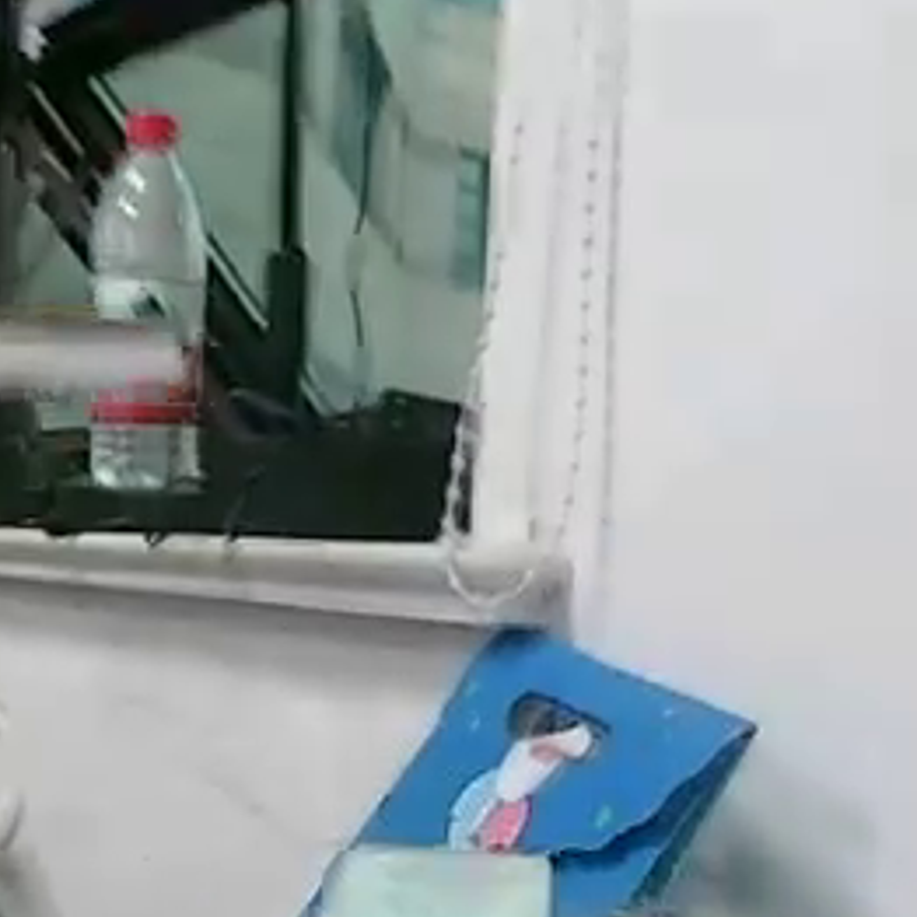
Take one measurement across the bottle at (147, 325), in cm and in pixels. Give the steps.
Physical size: about 24.0 cm
Opposite edges: (144, 492), (151, 114)
Apparent size = sqrt((151 - 144)^2 + (492 - 114)^2) = 378 px
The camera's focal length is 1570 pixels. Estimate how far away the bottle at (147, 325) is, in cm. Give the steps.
Distance = focal length * physical size / apparent size = 1570 * 24.0 / 378 = 99.7 cm
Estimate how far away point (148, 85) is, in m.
1.267
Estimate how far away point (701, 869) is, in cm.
58.9
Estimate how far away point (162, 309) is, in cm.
98.7
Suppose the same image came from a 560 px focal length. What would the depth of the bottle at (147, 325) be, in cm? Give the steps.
Distance = focal length * physical size / apparent size = 560 * 24.0 / 378 = 35.6 cm
